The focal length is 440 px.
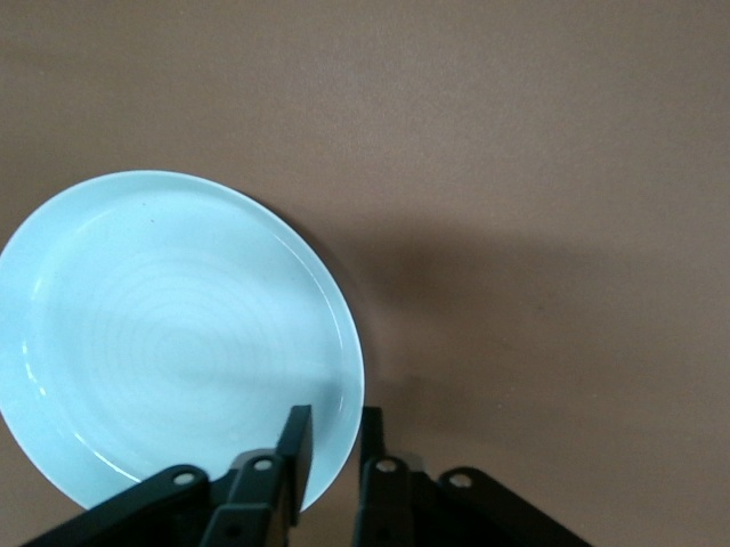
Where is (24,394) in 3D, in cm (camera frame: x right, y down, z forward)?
(-16.7, 5.8, 21.3)

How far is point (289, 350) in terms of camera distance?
0.20m

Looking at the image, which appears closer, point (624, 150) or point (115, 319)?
point (624, 150)

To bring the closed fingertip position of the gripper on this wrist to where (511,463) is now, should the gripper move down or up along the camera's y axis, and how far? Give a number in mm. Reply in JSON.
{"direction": "down", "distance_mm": 31}

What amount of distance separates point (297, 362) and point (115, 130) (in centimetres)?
13.6

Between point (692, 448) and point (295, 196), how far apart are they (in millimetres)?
215

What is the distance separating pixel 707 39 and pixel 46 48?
0.910 ft

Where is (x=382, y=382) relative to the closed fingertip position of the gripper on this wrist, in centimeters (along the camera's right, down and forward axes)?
(1.8, -0.8, 4.8)

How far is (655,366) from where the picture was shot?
196 millimetres

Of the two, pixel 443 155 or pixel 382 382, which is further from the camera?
pixel 382 382

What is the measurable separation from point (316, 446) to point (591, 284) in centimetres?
14.1

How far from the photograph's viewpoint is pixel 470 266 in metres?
0.20

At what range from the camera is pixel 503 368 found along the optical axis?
204 millimetres

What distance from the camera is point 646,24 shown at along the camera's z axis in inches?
6.69

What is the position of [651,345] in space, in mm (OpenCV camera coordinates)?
(126, 31, 194)

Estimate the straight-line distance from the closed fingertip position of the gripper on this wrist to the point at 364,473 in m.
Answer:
0.05

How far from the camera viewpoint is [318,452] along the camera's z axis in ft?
0.65

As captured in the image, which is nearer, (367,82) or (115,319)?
(367,82)

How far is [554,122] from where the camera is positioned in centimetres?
18.0

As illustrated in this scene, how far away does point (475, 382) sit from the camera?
0.678 feet

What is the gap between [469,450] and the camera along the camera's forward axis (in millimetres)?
214

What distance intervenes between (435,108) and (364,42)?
0.04 m

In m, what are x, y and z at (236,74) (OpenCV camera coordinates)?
(-0.057, -0.087, 0.191)

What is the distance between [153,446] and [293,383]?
81 mm

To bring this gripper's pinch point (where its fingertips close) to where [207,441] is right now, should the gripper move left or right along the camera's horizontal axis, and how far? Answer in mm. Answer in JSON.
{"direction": "left", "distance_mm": 67}
